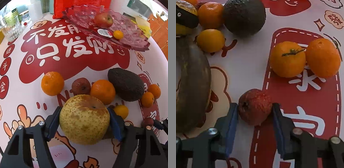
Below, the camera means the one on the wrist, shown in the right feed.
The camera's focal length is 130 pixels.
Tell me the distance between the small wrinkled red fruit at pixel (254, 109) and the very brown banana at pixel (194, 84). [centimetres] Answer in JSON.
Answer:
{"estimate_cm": 6.2}
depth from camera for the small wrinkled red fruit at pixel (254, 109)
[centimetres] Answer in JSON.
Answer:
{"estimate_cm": 10.4}
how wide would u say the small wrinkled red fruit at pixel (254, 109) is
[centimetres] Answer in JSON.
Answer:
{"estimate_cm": 2.9}
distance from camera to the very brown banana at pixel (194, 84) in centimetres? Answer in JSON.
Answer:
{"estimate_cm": 11.5}
